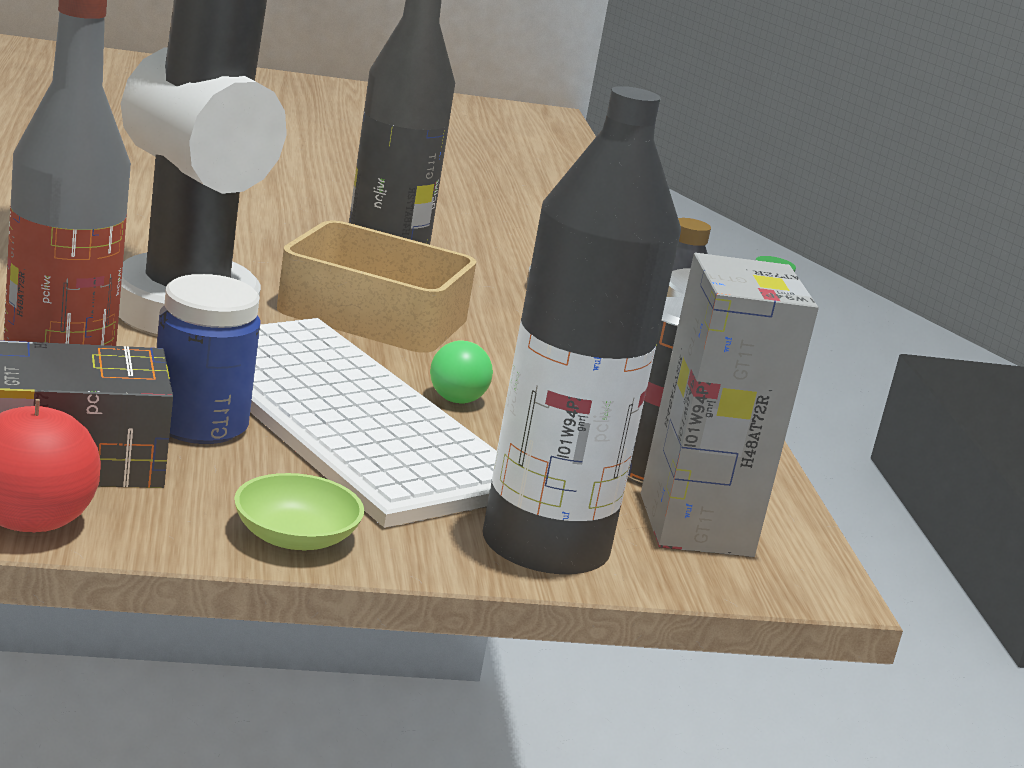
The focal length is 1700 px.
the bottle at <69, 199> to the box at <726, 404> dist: 0.45 metres
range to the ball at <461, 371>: 1.30 metres
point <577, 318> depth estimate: 1.04 metres
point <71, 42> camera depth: 1.09 metres
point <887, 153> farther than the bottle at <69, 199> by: 3.46 metres
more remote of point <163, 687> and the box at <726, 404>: point <163, 687>
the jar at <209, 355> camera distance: 1.16 metres
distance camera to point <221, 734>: 2.38 metres
